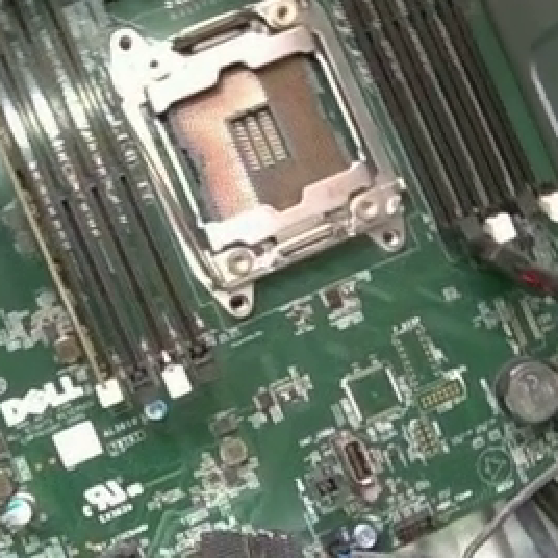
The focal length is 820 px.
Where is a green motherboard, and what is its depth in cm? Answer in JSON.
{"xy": [59, 311], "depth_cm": 26.9}
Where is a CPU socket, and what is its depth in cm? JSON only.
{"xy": [259, 138], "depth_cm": 27.4}
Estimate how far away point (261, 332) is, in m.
0.274
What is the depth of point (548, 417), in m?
0.274
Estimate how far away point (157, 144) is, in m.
0.272
